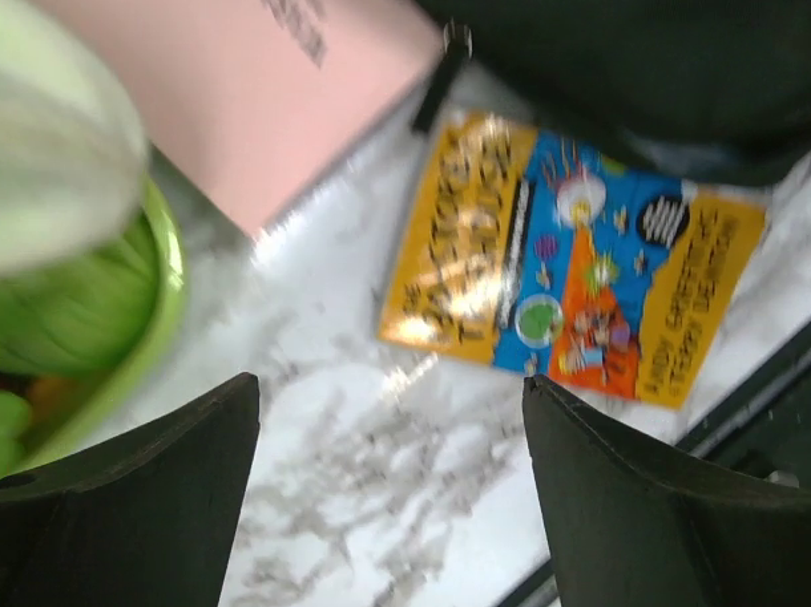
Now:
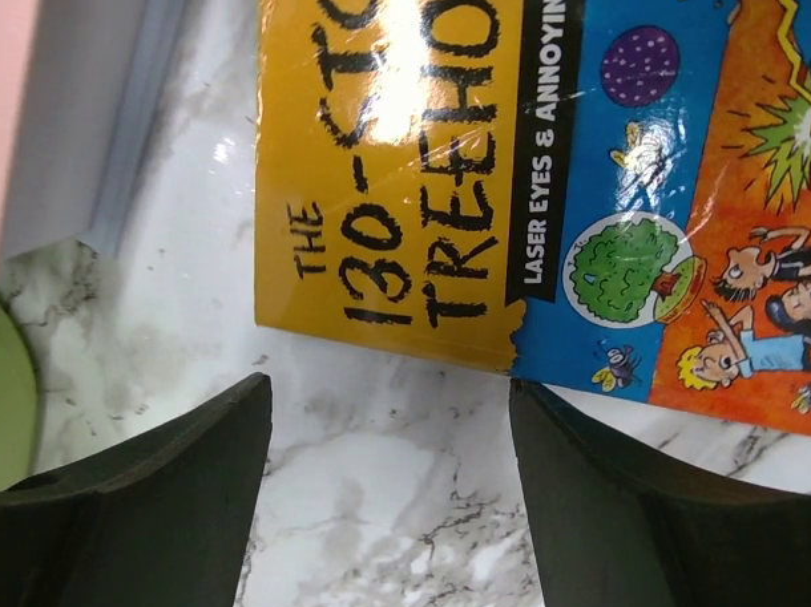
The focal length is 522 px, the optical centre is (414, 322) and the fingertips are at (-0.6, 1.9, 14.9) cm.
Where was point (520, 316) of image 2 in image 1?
[497, 340]
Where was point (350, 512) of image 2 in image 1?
[330, 411]
